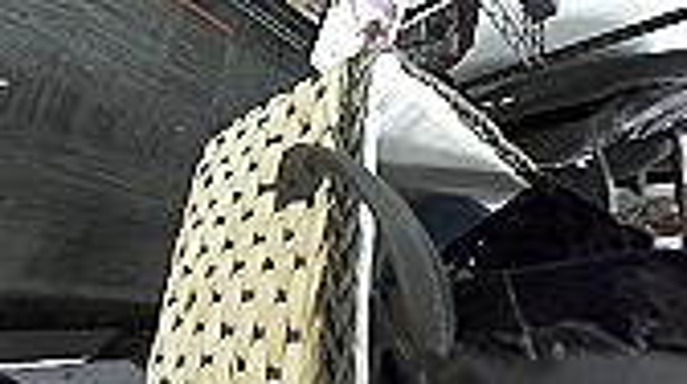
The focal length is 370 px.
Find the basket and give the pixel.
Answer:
(259, 271)

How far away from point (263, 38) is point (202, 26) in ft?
0.59

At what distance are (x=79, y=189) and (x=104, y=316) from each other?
24.8 cm

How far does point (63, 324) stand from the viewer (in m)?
0.66

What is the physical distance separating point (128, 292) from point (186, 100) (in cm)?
44.1

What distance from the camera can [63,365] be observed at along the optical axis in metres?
0.44

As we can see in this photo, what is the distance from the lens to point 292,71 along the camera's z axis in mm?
1083

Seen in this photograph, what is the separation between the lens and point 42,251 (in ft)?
2.12

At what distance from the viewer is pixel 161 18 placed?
0.83 m

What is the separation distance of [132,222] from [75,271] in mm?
132

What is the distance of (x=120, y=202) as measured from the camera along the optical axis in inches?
29.10

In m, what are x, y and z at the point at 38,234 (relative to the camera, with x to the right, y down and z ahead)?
(-0.530, 0.058, 0.644)

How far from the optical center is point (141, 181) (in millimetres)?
768

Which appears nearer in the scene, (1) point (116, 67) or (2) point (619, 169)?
(1) point (116, 67)

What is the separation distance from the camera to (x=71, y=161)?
685 millimetres

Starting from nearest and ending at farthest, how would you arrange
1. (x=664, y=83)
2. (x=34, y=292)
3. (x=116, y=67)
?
(x=34, y=292)
(x=116, y=67)
(x=664, y=83)

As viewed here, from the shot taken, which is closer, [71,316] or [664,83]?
[71,316]

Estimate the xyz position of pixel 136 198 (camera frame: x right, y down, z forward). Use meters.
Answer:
(-0.420, -0.009, 0.761)

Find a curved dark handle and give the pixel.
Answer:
[398,238]
